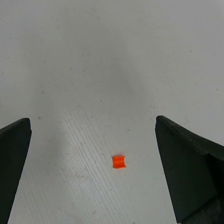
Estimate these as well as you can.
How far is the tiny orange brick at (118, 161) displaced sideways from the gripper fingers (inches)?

1.2 inches right

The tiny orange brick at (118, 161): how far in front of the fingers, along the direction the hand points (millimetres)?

42 millimetres

